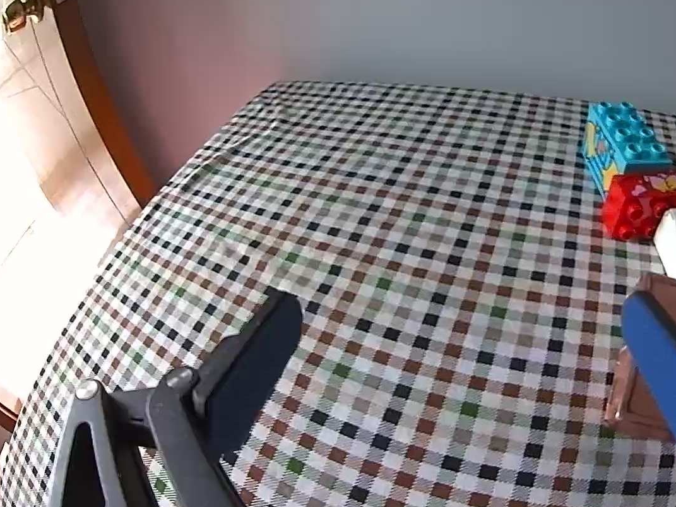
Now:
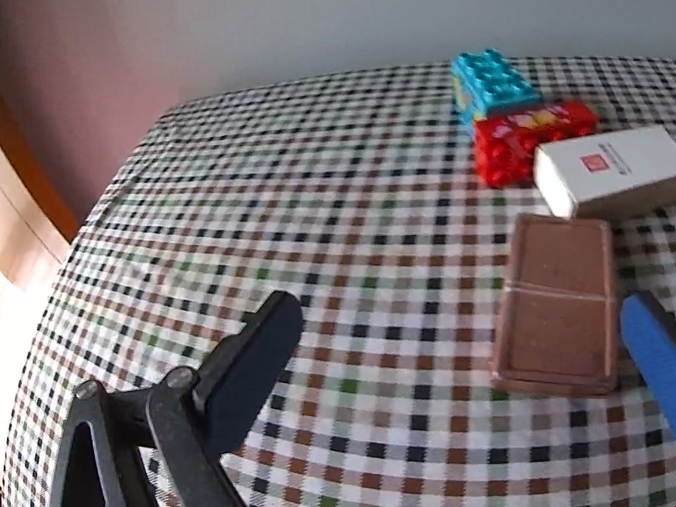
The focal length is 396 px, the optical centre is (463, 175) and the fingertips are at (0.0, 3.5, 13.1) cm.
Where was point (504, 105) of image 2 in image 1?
[642, 164]
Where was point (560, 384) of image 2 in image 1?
[667, 429]
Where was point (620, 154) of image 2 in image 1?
out of view
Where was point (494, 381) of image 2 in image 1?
[611, 421]
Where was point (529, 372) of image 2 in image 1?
[646, 416]
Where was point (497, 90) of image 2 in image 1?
[637, 149]
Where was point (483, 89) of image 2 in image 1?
[624, 144]
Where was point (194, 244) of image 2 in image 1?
[304, 236]
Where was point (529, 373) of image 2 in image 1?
[646, 416]
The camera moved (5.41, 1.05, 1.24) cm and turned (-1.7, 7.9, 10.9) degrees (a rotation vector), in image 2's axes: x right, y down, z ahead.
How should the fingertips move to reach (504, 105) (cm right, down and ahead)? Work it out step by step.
In image 1: (642, 164)
Lens distortion: too large to triangulate
Depth by eye ≈ 23.4 cm
Right of the camera = (x - centre x) * depth / focal length = (504 - 463) * 23.4 / 396 = 2.4 cm
Down from the camera = (y - centre y) * depth / focal length = (105 - 175) * 23.4 / 396 = -4.1 cm
Offset = (right, down, depth) - fingertips = (2.4, -4.1, 23.4) - (0.0, 3.5, 13.1) = (2.4, -7.6, 10.3) cm
Is that point where the fingertips would close? no
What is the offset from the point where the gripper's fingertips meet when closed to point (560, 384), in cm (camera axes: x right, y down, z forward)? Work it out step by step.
In image 1: (667, 429)
Lens distortion: too large to triangulate
Depth by eye ≈ 13.7 cm
Right of the camera ≈ 3.8 cm
Down from the camera ≈ 8.2 cm
Offset = (right, down, depth) - fingertips = (3.8, 8.2, 13.7) - (0.0, 3.5, 13.1) = (3.8, 4.7, 0.6) cm
Is that point where the fingertips would close? no
